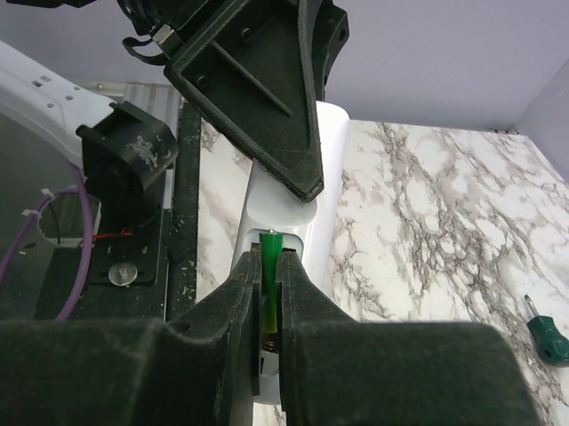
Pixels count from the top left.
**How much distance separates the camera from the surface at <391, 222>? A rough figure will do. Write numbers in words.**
fifty-two centimetres

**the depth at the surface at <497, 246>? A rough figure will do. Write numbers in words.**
fifty-four centimetres

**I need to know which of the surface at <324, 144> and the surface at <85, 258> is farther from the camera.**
the surface at <85, 258>

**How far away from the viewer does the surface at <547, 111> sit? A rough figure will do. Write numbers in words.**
seventy-four centimetres

